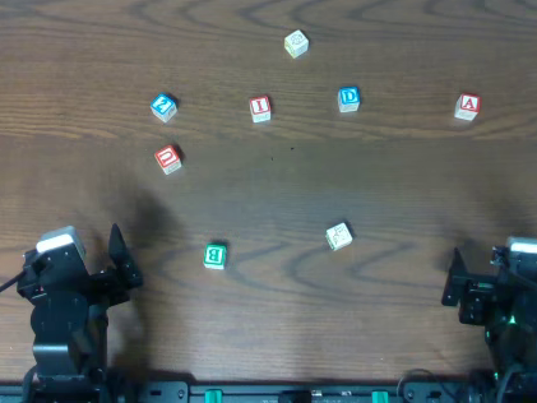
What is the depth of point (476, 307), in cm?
73.4
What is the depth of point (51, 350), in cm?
56.3
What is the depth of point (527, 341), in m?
0.603
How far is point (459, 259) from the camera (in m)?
0.772
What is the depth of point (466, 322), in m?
0.751
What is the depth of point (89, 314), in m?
0.597
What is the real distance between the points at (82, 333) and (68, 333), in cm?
1.8
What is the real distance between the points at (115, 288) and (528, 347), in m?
0.475
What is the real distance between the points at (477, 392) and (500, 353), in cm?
7.0
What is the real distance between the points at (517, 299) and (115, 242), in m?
0.476
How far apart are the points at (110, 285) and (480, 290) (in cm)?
45.2
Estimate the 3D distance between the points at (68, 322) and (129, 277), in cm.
15.9
